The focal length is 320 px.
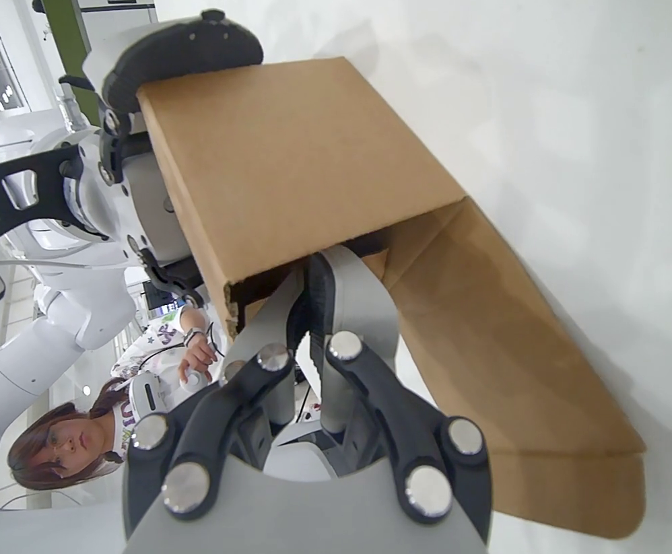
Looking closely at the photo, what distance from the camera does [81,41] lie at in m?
0.577

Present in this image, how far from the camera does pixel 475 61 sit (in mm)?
79

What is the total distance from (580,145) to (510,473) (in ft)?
0.384

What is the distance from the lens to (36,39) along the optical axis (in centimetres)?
423.7

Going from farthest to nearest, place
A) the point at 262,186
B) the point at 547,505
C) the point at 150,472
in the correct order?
the point at 547,505, the point at 262,186, the point at 150,472

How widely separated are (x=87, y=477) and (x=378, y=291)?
1092 mm

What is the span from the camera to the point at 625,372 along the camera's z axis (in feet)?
0.246

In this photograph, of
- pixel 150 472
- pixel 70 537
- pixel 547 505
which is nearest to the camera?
pixel 150 472

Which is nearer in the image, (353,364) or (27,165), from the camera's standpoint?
(353,364)

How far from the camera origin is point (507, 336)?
0.103m

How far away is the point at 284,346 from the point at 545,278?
72 millimetres

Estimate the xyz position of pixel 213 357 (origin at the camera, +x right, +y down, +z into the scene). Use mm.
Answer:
(-321, 205, 809)

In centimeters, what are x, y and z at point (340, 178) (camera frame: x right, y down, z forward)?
(0.1, -2.9, 9.2)

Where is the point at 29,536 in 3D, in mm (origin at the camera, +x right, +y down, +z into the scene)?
(-333, 286, 304)

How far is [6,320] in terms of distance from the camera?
4530mm

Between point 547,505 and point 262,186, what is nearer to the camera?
point 262,186

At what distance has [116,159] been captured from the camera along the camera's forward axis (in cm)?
12.4

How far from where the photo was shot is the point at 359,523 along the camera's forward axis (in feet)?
0.175

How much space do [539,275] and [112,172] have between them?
0.163 meters

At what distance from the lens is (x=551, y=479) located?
0.342 feet

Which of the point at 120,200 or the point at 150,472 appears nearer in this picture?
the point at 150,472

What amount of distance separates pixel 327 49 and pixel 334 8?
16mm

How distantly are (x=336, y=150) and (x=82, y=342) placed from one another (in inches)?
20.71
